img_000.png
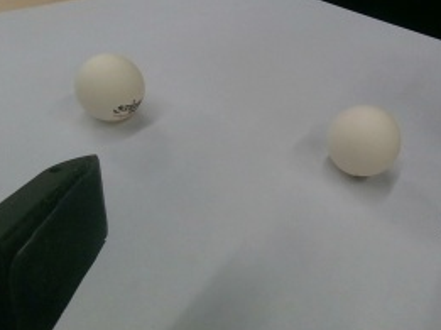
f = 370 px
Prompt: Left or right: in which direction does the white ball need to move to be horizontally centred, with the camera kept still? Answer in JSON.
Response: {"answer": "right"}

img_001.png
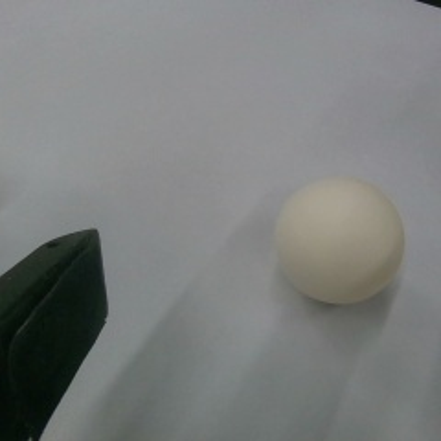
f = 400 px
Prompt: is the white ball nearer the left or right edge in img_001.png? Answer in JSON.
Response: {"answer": "right"}

